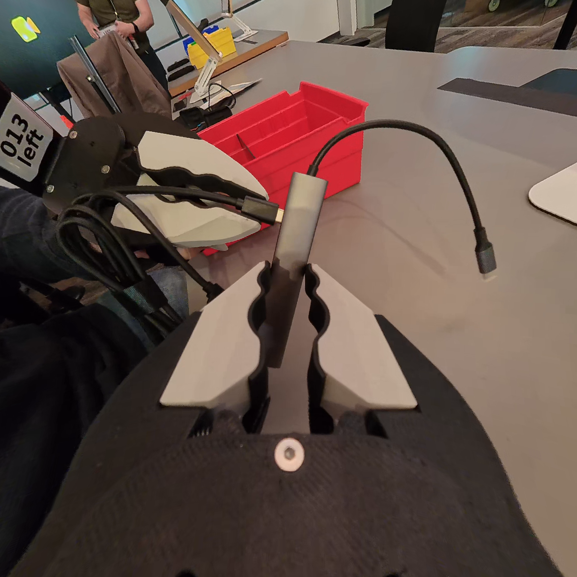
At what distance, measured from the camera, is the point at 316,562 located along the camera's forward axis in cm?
3.7

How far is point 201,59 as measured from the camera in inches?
57.92

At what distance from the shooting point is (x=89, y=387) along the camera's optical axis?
0.816 ft

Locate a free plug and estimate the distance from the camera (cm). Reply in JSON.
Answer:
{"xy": [485, 262], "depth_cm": 18.0}

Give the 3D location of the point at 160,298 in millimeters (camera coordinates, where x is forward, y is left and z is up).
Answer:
(145, 76, -6)

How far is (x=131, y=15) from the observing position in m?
1.995

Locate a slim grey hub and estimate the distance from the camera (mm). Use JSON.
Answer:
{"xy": [299, 224], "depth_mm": 142}

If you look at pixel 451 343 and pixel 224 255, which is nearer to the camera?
pixel 451 343

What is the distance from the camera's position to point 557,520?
0.444 ft

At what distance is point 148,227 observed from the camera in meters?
0.136

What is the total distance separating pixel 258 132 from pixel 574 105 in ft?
1.531

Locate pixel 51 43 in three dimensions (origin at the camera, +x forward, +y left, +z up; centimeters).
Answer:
(225.4, 220.6, 228.4)

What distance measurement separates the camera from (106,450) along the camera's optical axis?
0.054 metres

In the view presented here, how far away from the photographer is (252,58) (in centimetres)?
136.9

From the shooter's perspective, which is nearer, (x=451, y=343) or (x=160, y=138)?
(x=160, y=138)

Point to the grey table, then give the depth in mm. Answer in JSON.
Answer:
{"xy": [406, 312], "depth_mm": 232}

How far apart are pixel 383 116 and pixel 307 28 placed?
512.6 cm

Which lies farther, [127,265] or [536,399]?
[536,399]

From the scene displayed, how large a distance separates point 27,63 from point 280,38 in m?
2.666

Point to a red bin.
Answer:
(297, 131)

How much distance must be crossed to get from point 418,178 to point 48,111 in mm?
5111
